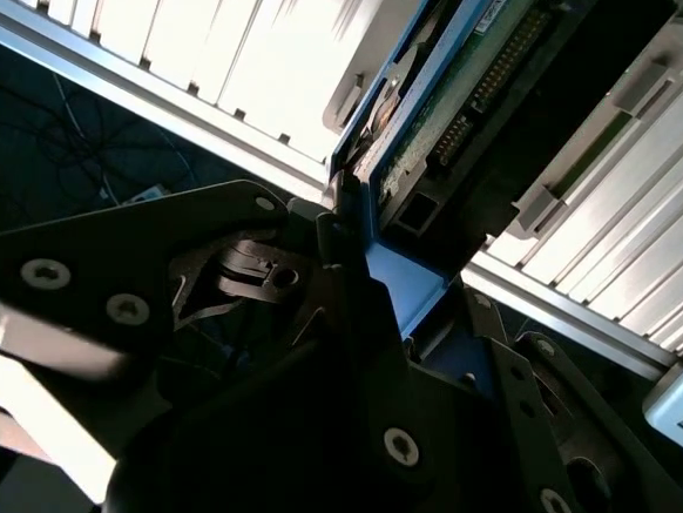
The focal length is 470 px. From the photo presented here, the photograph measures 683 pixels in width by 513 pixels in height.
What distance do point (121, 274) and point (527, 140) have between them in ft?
0.30

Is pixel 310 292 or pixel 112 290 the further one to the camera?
pixel 310 292

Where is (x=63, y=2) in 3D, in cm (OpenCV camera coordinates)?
(-20.1, -18.4, 33.2)

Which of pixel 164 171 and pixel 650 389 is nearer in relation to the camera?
pixel 650 389

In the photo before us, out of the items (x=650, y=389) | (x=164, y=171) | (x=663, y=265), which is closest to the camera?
(x=663, y=265)

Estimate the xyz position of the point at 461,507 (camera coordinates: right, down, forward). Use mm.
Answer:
(18, 38, 70)

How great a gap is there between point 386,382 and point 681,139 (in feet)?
1.31

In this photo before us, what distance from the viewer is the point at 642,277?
0.42 m

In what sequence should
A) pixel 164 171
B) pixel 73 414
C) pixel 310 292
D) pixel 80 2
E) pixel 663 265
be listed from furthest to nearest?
pixel 164 171 > pixel 663 265 > pixel 80 2 > pixel 310 292 > pixel 73 414

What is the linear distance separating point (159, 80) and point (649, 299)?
473 millimetres

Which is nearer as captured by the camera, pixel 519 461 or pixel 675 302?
pixel 519 461

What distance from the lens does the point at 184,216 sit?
0.10m

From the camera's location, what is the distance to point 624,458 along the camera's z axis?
0.10 metres

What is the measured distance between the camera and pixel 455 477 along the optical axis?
0.07 m

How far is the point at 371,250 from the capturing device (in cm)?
12.4

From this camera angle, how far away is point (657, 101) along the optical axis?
1.052 feet

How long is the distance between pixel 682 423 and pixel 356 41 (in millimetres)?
485

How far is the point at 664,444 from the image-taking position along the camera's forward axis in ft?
5.79

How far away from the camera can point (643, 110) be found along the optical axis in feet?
1.07

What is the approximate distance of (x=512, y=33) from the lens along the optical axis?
10.2cm

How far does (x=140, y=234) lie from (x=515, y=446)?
0.08m

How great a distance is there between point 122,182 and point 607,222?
1.24 meters

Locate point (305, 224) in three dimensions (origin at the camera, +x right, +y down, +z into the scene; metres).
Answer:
(-0.009, -0.008, 0.123)
